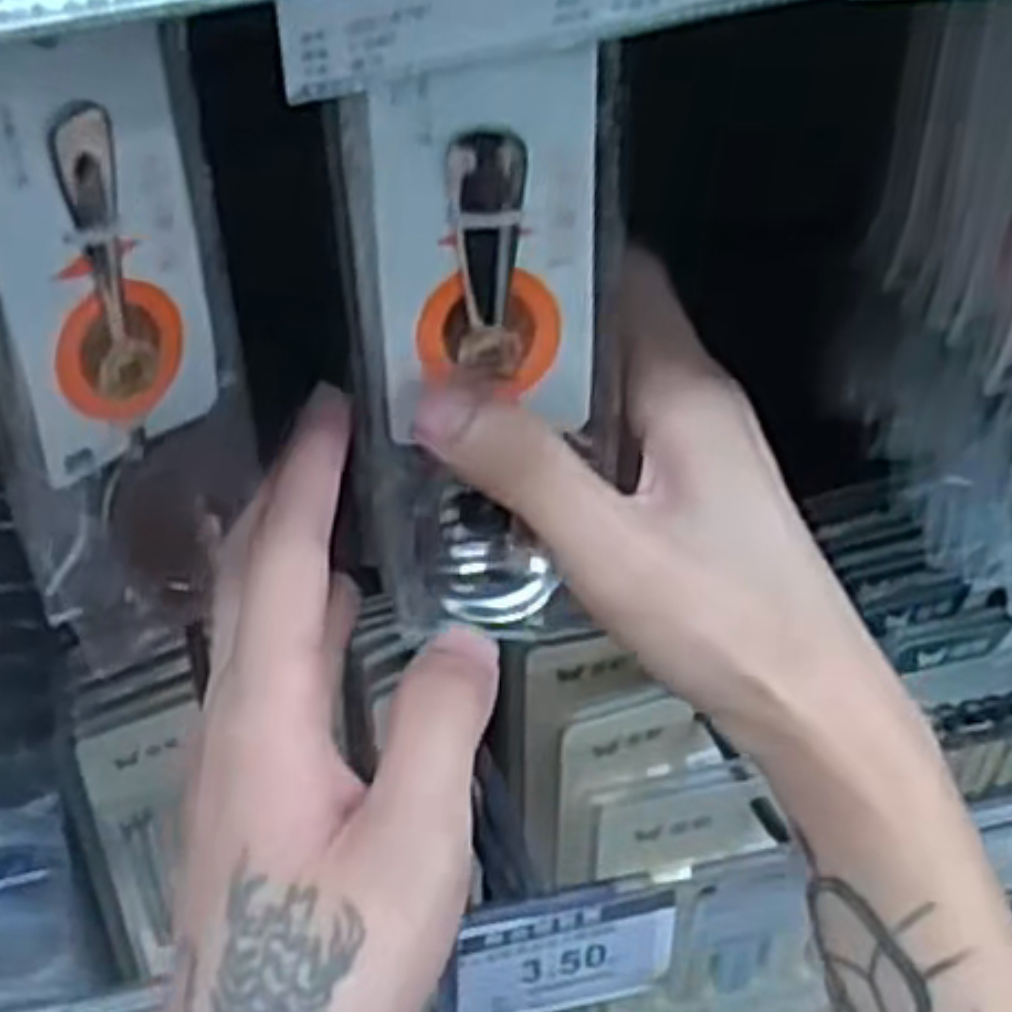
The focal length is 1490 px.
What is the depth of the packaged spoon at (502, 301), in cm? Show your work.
Opposite edges: (487, 62), (499, 639)
Real size parallel to the image plane ≈ 14.0 cm
Size in the image = √((499 - 487)² + (639 - 62)²) = 577 px
Distance = focal length × real size / size in the image = 1490 × 14.0 / 577 = 36.2 cm
